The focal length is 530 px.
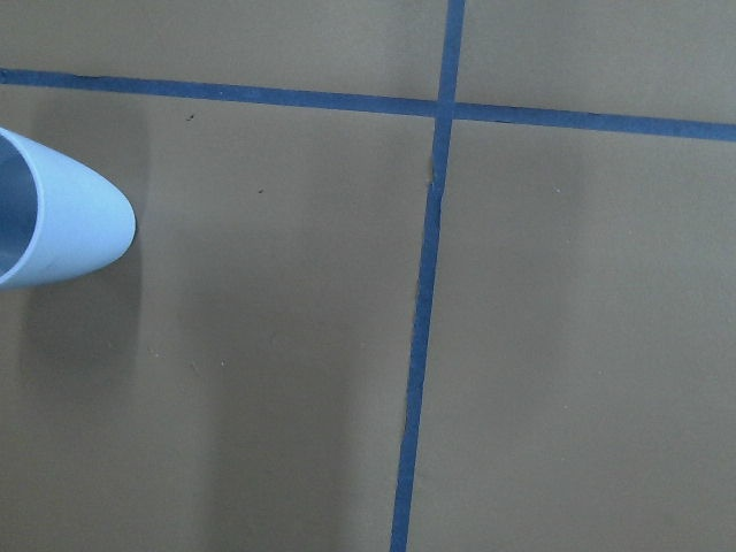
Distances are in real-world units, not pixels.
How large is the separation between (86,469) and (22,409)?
5.7 cm

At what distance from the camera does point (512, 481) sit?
317mm

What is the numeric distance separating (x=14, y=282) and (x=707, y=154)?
37.8 centimetres

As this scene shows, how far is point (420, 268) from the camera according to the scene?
12.71 inches

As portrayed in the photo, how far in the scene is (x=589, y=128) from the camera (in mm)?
316

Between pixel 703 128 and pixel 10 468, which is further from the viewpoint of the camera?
pixel 10 468

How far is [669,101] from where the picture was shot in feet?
1.03

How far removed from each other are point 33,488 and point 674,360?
40.4 cm

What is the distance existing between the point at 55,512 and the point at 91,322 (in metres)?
0.12

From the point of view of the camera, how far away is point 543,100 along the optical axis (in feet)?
1.04

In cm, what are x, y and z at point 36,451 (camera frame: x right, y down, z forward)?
(-21.4, 11.4, 34.0)

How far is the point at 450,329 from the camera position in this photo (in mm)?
321

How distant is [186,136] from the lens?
1.099 feet

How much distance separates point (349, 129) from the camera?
0.33 meters

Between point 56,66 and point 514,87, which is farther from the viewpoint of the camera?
point 56,66

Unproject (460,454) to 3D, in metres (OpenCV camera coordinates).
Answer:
(0.055, 0.109, 0.320)

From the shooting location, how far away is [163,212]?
0.34m

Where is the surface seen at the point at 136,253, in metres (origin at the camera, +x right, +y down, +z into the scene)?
(-0.148, -0.013, 0.337)

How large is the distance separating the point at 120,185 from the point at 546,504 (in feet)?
1.07

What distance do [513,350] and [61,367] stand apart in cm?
28.4
